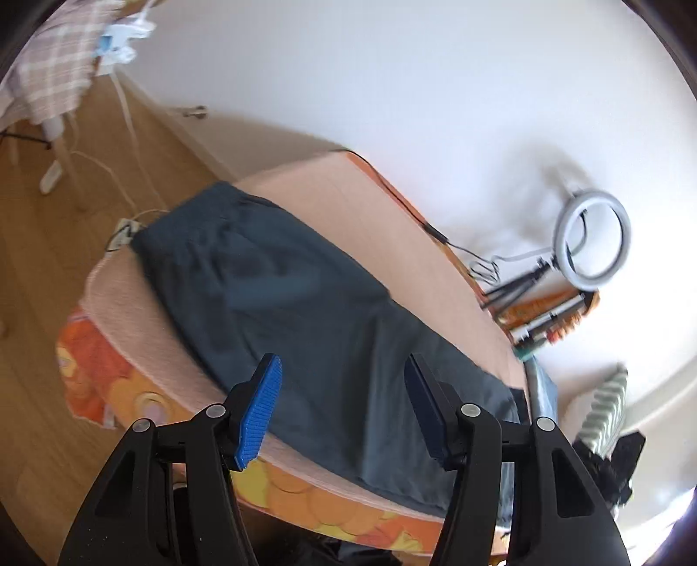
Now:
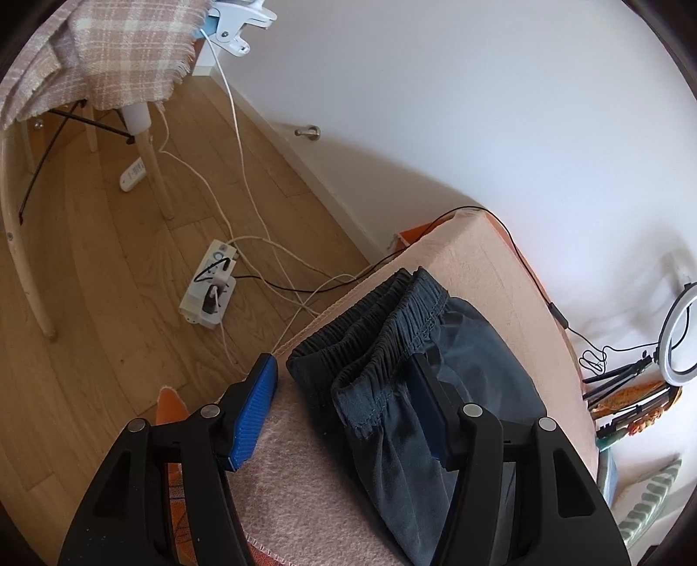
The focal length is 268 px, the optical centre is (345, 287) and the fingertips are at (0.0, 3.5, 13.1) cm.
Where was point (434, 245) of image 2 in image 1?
[271, 174]
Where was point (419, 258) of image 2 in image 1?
[249, 183]
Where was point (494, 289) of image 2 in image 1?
[333, 203]
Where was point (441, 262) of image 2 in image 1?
[269, 184]
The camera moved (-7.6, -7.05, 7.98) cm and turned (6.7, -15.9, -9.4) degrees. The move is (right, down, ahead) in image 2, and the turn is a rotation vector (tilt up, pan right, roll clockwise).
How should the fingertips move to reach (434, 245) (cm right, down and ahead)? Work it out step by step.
Match in image 1: (271, 174)
Lens distortion: too large to triangulate
Estimated depth ≈ 26.0 cm
Right of the camera ≈ 9.1 cm
Down from the camera ≈ -4.2 cm
Offset = (right, down, depth) - fingertips = (9.1, -4.2, 26.0) - (0.0, 3.5, 13.1) = (9.1, -7.7, 12.9) cm
Would the fingertips close on that exact spot? no
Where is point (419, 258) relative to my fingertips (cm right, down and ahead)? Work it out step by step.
Match in image 1: (249, 183)
Lens distortion: too large to triangulate
Estimated depth ≈ 22.9 cm
Right of the camera ≈ 6.5 cm
Down from the camera ≈ -2.5 cm
Offset = (right, down, depth) - fingertips = (6.5, -2.5, 22.9) - (0.0, 3.5, 13.1) = (6.5, -6.0, 9.8) cm
Would the fingertips close on that exact spot? no
